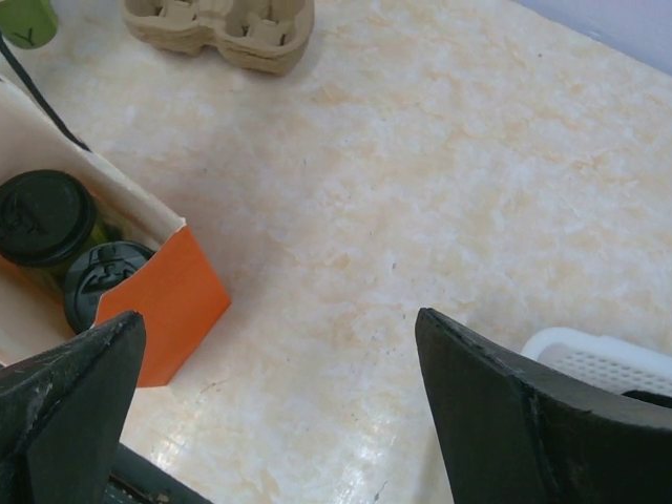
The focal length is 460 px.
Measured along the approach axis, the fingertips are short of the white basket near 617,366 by 97 millimeters.
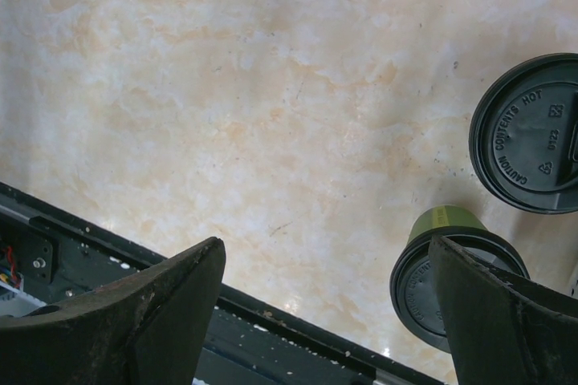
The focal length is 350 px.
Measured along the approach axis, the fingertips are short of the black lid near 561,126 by 66 millimeters.
